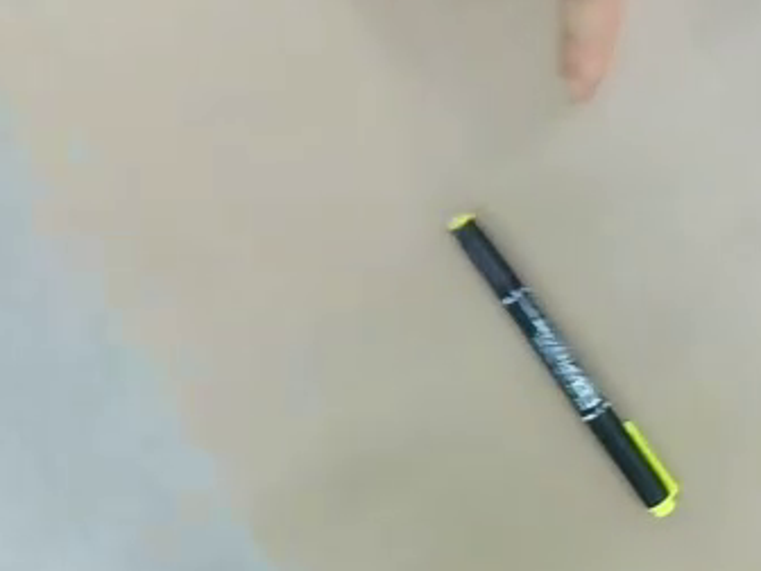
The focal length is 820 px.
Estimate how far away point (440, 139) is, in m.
0.293
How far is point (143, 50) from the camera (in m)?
0.303
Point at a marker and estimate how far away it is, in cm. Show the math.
Position in the image: (626, 442)
Opposite edges: (459, 218), (672, 508)
Size in the image = sqrt((672 - 459)^2 + (508 - 218)^2) = 360 px
Physical size: about 13.4 cm
Distance = focal length * physical size / size in the image = 820 * 13.4 / 360 = 30.5 cm
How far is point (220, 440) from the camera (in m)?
0.335
